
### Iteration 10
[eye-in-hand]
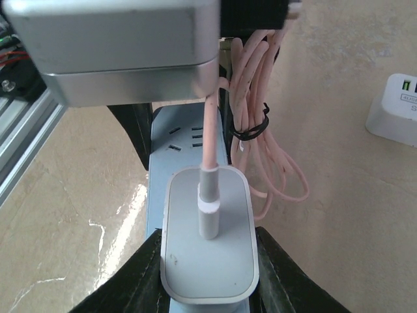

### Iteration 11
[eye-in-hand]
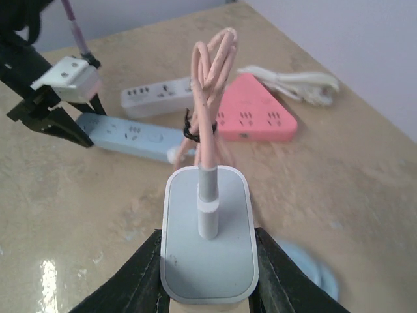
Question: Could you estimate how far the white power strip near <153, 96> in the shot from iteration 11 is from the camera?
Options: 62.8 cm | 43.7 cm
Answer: 43.7 cm

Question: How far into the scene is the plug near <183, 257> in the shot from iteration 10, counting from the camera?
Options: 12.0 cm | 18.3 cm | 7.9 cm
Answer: 7.9 cm

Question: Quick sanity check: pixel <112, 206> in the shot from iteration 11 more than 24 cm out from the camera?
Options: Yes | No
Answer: Yes

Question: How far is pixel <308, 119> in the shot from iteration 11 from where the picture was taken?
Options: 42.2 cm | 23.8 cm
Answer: 42.2 cm

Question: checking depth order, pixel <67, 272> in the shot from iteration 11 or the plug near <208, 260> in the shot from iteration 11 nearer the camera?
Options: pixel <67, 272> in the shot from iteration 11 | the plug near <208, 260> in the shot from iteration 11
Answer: the plug near <208, 260> in the shot from iteration 11

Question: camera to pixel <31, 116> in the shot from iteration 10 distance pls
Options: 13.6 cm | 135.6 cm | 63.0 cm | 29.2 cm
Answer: 29.2 cm

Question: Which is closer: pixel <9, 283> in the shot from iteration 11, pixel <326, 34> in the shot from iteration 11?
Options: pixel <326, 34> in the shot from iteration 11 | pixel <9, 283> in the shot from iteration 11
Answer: pixel <9, 283> in the shot from iteration 11

